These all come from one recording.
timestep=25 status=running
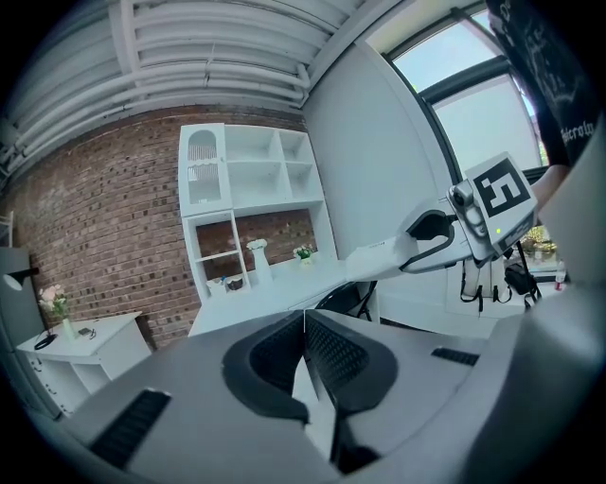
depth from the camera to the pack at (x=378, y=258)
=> From the lens, the pack at (x=378, y=258) is about 180 mm away.
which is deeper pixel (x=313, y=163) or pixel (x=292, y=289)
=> Comparing pixel (x=292, y=289) and pixel (x=313, y=163), the more distant object is pixel (x=313, y=163).
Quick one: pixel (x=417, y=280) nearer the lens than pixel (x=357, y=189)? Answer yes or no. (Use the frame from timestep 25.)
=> Yes.
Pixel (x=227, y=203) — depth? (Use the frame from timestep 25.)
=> In camera coordinates, pixel (x=227, y=203) has a depth of 768 mm.
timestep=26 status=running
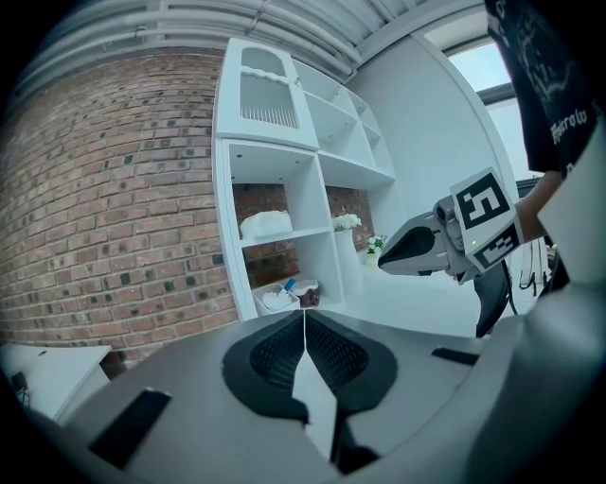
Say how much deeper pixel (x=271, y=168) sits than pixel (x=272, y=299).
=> Pixel (x=271, y=168) is farther from the camera than pixel (x=272, y=299) by 108 mm.
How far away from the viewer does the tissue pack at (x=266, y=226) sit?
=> The tissue pack at (x=266, y=226) is at a depth of 293 mm.
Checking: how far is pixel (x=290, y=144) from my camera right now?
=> The depth of pixel (x=290, y=144) is 357 mm.
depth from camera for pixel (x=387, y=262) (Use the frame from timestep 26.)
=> In camera coordinates, pixel (x=387, y=262) has a depth of 187 mm.
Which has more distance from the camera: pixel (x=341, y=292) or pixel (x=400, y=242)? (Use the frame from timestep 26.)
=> For pixel (x=400, y=242) versus pixel (x=341, y=292), the deeper object is pixel (x=341, y=292).
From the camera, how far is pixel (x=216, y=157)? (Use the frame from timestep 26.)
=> The estimated depth of pixel (x=216, y=157) from the camera is 260 mm.
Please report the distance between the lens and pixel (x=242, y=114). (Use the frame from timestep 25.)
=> The range from the camera to pixel (x=242, y=114) is 1119 mm.
